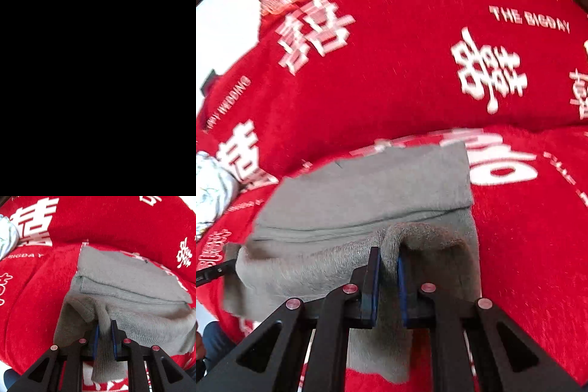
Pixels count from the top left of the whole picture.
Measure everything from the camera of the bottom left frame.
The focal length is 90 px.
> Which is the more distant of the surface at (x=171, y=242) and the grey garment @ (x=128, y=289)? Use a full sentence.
Ranking the surface at (x=171, y=242) and the grey garment @ (x=128, y=289) by depth, the farther comes out as the surface at (x=171, y=242).
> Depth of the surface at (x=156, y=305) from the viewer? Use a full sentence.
The surface at (x=156, y=305) lies at roughly 20.2 centimetres from the camera.
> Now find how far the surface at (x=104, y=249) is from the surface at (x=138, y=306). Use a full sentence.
Measured point to point, the surface at (x=138, y=306) and the surface at (x=104, y=249) are 30.6 centimetres apart.
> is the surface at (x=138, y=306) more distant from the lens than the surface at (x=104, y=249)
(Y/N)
N.
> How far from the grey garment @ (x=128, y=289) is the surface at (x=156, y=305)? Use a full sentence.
In the real scene, the surface at (x=156, y=305) and the grey garment @ (x=128, y=289) are separated by 8.8 centimetres, point to point.
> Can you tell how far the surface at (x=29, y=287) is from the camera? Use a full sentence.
Looking through the camera, the surface at (x=29, y=287) is about 20.3 centimetres away.
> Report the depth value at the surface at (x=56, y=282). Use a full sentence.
The z-distance from the camera to the surface at (x=56, y=282) is 20.9 centimetres.
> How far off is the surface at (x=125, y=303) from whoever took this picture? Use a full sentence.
The camera sees the surface at (x=125, y=303) at a depth of 19.0 centimetres.
